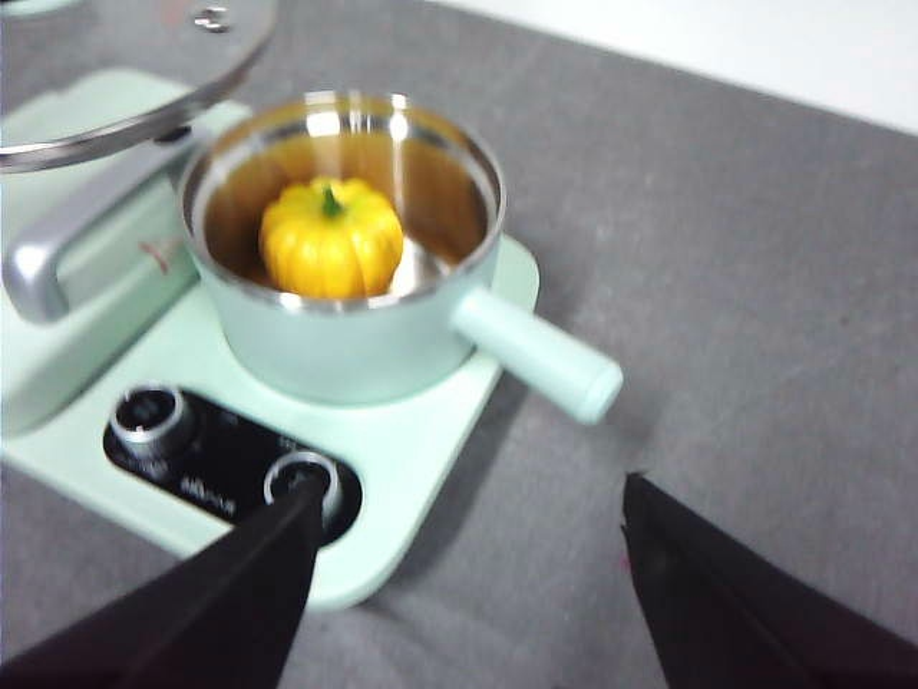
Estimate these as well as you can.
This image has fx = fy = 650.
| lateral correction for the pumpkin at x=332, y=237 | left |
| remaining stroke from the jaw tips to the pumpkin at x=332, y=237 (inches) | 9.4 |
